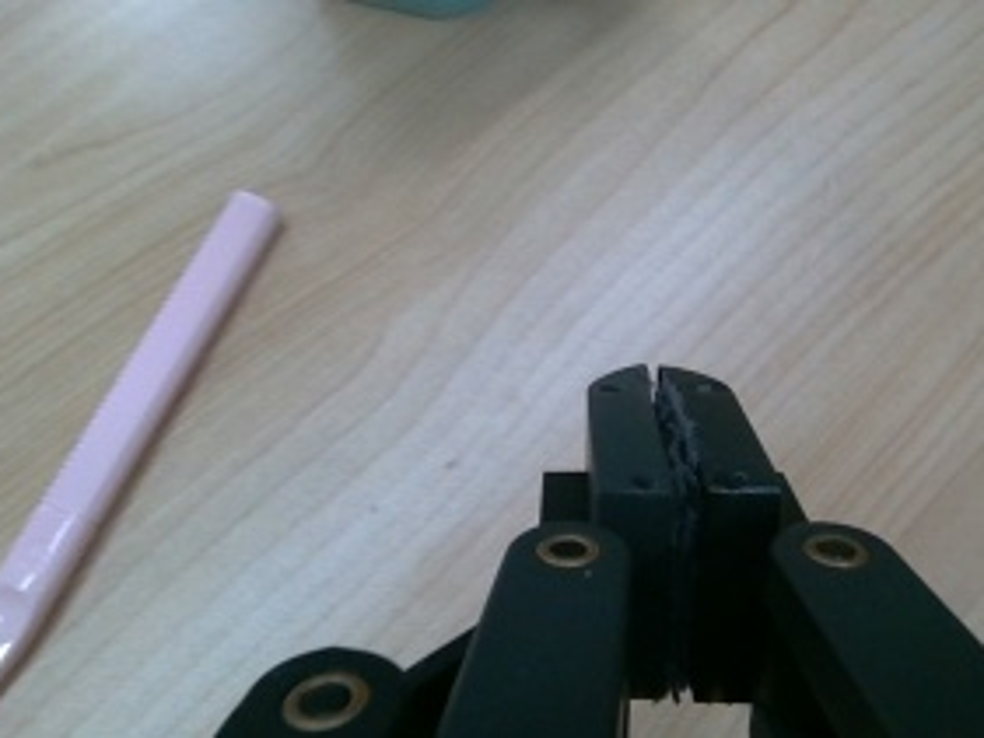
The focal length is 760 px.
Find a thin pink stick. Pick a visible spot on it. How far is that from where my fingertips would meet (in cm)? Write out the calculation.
Where the fingertips would meet: at (645, 433), depth ~ 11.2 cm
Thin pink stick: at (113, 473), depth ~ 16.9 cm
Ahead = object depth - fingertip depth = 16.9 - 11.2 = 5.7 cm
Right of the fingertips ~ -11.4 cm
Down from the fingertips ~ 1.0 cm
Distance = sqrt(ahead**2 + right**2 + down**2) = sqrt(5.7**2 + (-11.4)**2 + 1.0**2) = 12.8 cm
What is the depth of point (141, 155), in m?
0.19
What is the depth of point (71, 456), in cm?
17.0
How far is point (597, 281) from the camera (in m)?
0.19
